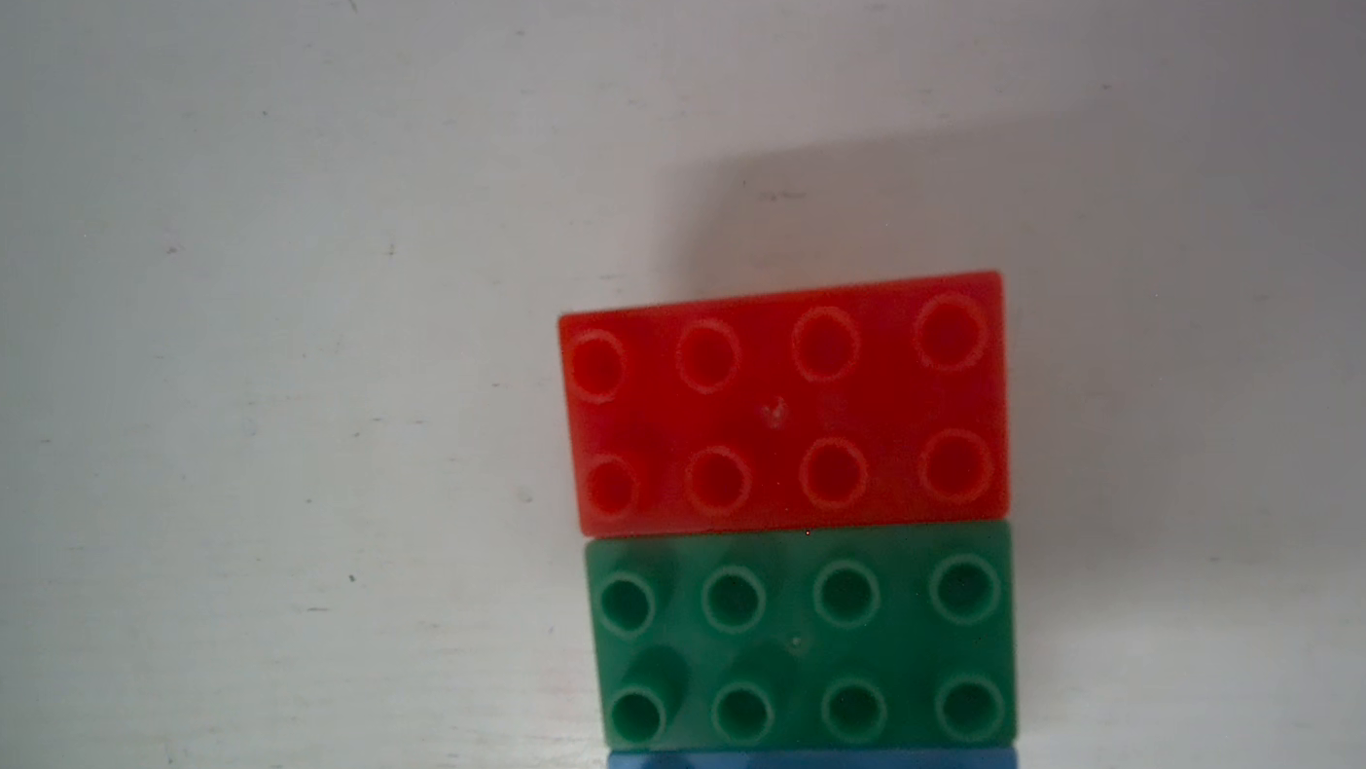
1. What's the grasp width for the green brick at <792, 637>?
3.0 cm
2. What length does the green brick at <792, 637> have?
6.0 cm
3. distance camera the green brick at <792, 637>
9.4 cm
